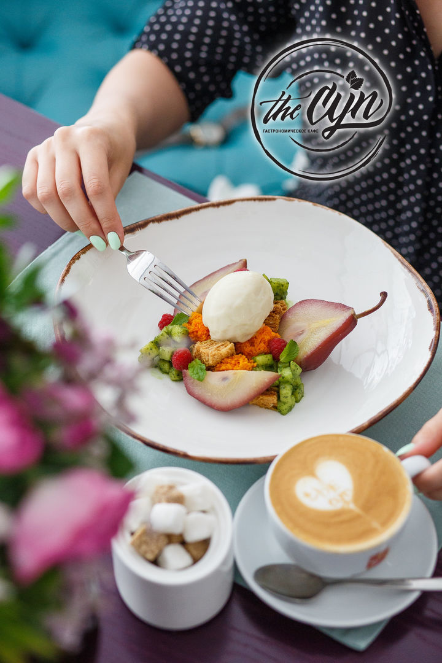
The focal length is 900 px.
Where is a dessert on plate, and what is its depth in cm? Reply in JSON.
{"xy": [247, 341], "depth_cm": 76.4}
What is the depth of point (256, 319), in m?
0.758
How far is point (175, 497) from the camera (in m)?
0.562
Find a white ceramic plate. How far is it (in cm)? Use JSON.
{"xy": [334, 596], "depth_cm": 58.2}
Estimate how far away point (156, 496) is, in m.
0.563
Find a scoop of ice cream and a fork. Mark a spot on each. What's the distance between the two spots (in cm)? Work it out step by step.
Scoop of ice cream: pixel (237, 306), depth ≈ 75.0 cm
Fork: pixel (160, 280), depth ≈ 78.3 cm
Gap in the image plane ≈ 7.0 cm
Depth gap = 78.3 − 75.0 = 3.3 cm
Straight-line distance = √(gap in the image plane² + depth gap²) = √(7.0² + 3.3²) = 7.7 cm
